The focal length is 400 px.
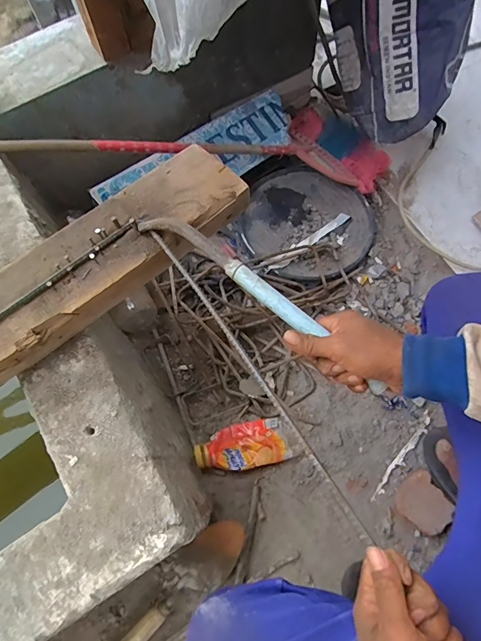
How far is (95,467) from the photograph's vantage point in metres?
0.452

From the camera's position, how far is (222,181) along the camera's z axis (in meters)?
0.516

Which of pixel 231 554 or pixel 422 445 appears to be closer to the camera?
pixel 231 554

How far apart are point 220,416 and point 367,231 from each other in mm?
500

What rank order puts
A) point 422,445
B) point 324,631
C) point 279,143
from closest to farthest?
point 324,631
point 422,445
point 279,143

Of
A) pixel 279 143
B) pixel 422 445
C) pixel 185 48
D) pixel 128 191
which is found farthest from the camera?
pixel 279 143

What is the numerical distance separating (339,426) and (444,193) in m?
0.579

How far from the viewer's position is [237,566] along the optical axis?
2.140 ft

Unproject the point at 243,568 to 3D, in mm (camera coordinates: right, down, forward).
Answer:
(5, 409, 652)

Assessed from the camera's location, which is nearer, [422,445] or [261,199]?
[422,445]

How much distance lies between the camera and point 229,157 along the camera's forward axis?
2.807ft

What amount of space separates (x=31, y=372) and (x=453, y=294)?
52.6 centimetres

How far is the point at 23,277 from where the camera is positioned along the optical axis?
1.567ft

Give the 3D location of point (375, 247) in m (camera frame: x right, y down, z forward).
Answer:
(0.292, -0.157, 0.856)

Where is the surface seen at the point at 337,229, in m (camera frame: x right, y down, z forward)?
(0.211, -0.198, 0.859)

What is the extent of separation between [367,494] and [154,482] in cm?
42.4

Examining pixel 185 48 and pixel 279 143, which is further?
pixel 279 143

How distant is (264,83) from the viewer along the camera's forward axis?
0.868 metres

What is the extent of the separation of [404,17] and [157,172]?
1.735ft

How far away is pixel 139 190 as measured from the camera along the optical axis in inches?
20.33

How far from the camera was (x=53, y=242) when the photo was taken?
1.630ft

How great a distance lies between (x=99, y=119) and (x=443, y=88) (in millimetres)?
637

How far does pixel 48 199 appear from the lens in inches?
32.54
